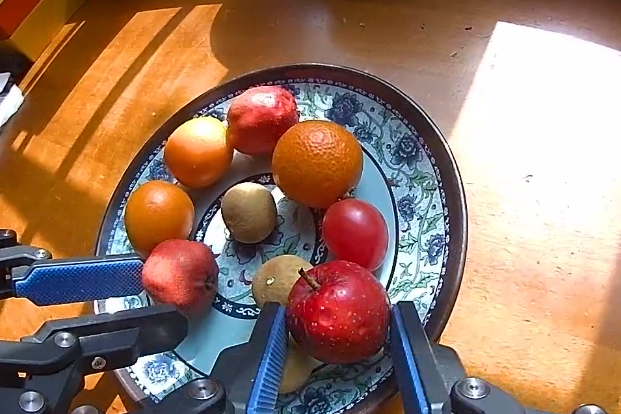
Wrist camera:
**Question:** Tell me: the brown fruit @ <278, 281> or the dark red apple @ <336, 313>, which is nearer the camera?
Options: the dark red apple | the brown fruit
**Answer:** the dark red apple

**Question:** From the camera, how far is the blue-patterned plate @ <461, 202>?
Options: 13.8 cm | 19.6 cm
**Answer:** 13.8 cm

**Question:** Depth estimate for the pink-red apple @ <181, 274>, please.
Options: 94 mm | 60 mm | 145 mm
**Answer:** 145 mm

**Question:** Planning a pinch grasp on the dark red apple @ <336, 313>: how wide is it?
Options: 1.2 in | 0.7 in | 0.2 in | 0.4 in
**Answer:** 1.2 in

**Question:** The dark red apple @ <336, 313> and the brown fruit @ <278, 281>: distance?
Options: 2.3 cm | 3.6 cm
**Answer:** 3.6 cm

